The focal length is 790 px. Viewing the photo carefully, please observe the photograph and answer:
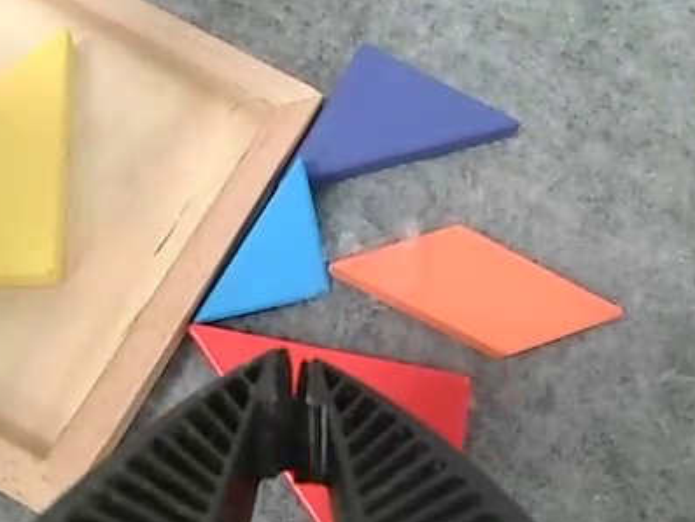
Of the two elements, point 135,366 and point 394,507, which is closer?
point 394,507

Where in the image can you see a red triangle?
(391, 389)

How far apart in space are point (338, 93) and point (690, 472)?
0.130 metres

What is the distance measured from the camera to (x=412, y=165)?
21.4 cm

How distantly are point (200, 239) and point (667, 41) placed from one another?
151mm

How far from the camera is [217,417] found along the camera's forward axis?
0.115 metres

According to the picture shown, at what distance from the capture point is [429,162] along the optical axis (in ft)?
0.704

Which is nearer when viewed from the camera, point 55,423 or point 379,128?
point 55,423

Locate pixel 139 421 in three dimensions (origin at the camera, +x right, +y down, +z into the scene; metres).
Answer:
(-0.050, 0.038, 0.189)

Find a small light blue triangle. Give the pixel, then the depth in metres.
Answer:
[273, 260], 0.192 metres

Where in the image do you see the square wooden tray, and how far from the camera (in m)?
[125,23], 0.215 m

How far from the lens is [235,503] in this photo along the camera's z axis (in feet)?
0.343

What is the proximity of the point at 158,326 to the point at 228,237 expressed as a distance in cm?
2.8

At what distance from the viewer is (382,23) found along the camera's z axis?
228 millimetres

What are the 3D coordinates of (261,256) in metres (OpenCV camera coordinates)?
(-0.021, -0.001, 0.192)

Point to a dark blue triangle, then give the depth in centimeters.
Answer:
(398, 111), 21.1 centimeters

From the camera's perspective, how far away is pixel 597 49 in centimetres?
23.2

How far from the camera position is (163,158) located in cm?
20.6

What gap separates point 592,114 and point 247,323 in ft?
0.375

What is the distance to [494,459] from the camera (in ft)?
0.625

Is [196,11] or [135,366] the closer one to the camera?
[135,366]

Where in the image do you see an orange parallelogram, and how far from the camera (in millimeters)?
(477, 288), 195 millimeters
